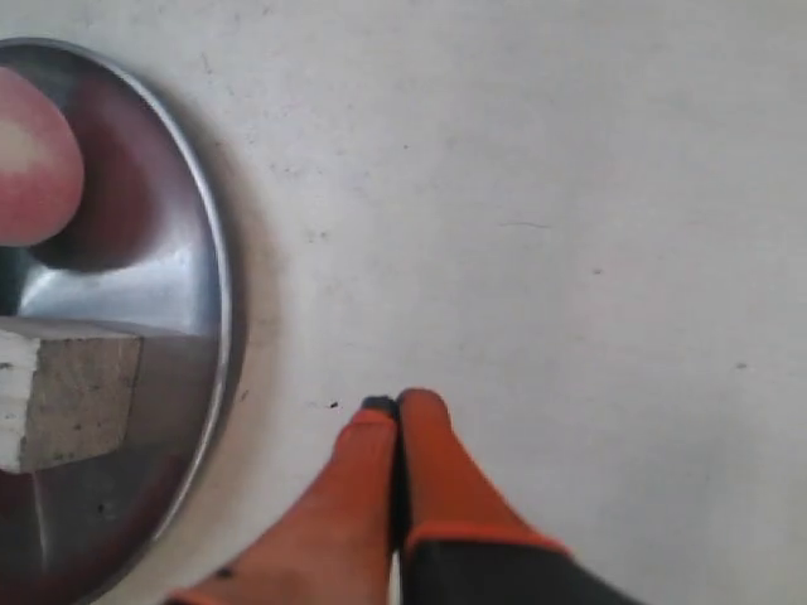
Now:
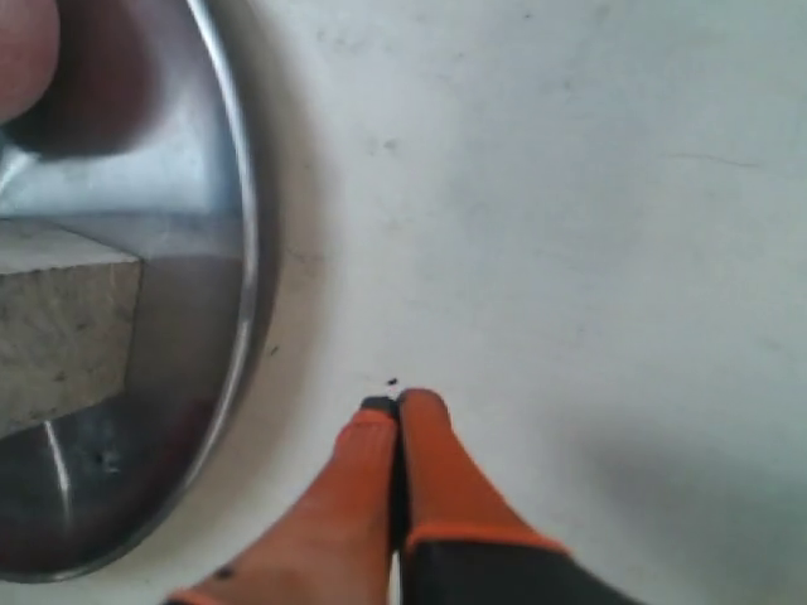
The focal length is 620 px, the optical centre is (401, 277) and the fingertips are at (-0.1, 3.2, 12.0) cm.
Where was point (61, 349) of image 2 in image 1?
[80, 404]
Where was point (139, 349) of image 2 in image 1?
[136, 411]
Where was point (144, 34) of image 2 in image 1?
[146, 180]
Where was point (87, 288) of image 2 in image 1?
[102, 356]
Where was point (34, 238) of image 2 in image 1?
[59, 326]
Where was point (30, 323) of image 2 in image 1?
[60, 380]
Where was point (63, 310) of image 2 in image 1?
[84, 373]
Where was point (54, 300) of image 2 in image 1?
[78, 364]
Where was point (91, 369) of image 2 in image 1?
[100, 424]
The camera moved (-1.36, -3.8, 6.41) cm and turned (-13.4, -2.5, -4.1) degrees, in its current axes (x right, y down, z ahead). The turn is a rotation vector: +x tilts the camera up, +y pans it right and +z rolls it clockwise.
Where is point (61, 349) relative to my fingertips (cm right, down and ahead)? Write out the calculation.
In image 1: (80, 404)
Lens distortion: small
Corrected for the turn = (80, 404) rotated by (13.4, 2.5, 4.1) degrees = (115, 235)
Disparity in y = 235 − 349 = -114 px
Pixels from centre = 235 − 277 = -42 px
Depth = (focal length × move down − pixels from centre × move ahead) / disparity = (620 × (-3.8) − (-42) × 6.41) / (-114) = (-2356 − (-269.22)) / (-114) = -2086.78 / (-114) = 18.3 cm
Right of the camera = (x − centre x) × depth / focal length = (61 − 401) × 18.3 / 620 = -10.0 cm
Down from the camera = (y − centre y) × depth / focal length = (349 − 277) × 18.3 / 620 = 2.1 cm
Offset = (right, down, depth) − fingertips = (-10.0, 2.1, 18.3) − (-0.1, 3.2, 12.0) = (-9.9, -1.1, 6.3) cm
Between the fingers? no
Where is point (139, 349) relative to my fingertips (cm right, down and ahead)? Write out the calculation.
In image 1: (136, 411)
Lens distortion: small
Corrected for the turn = (136, 411) rotated by (13.4, 2.5, 4.1) degrees = (169, 246)
Disparity in y = 246 − 349 = -103 px
Pixels from centre = 246 − 277 = -31 px
Depth = (focal length × move down − pixels from centre × move ahead) / disparity = (620 × (-3.8) − (-31) × 6.41) / (-103) = (-2356 − (-198.71)) / (-103) = -2157.29 / (-103) = 20.9 cm
Right of the camera = (x − centre x) × depth / focal length = (139 − 401) × 20.9 / 620 = -8.8 cm
Down from the camera = (y − centre y) × depth / focal length = (349 − 277) × 20.9 / 620 = 2.4 cm
Offset = (right, down, depth) − fingertips = (-8.8, 2.4, 20.9) − (-0.1, 3.2, 12.0) = (-8.7, -0.8, 8.9) cm
Between the fingers? no
